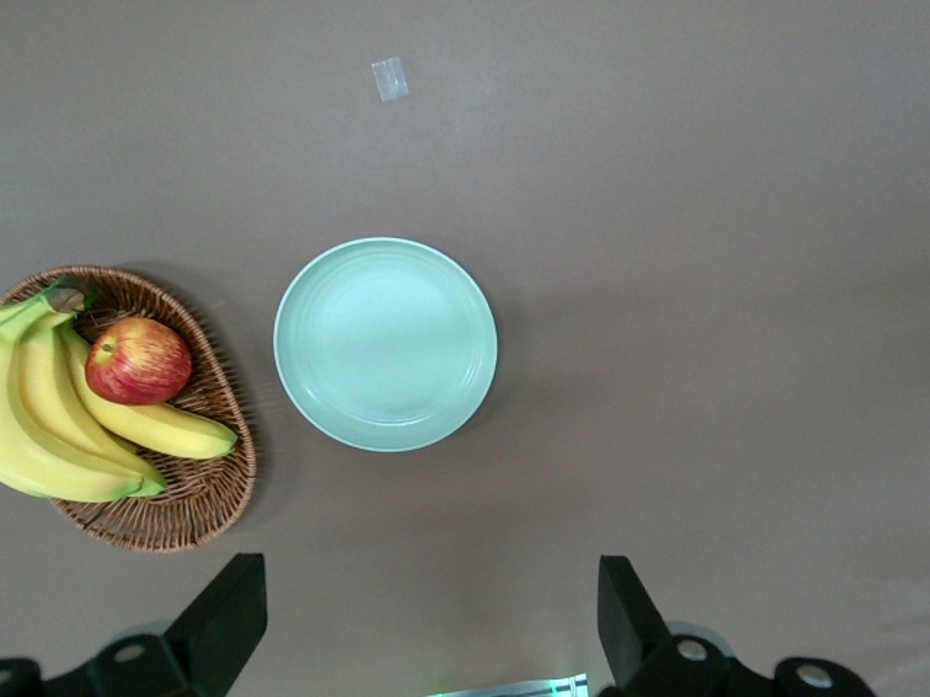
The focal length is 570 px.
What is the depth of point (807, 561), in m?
0.59
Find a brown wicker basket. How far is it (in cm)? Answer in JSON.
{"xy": [188, 514], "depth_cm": 54.3}
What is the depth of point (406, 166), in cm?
48.0
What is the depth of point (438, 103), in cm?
46.7
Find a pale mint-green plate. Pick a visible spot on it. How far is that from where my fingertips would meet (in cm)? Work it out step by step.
Where the fingertips would meet: pixel (434, 567), depth ≈ 16.4 cm
Pale mint-green plate: pixel (387, 343), depth ≈ 51.7 cm
Ahead = object depth − fingertip depth = 51.7 − 16.4 = 35.3 cm
Right of the fingertips ≈ -6.5 cm
Down from the fingertips ≈ -7.3 cm
Distance = √(ahead² + right² + down²) = √(35.3² + (-6.5)² + (-7.3)²) = 36.6 cm
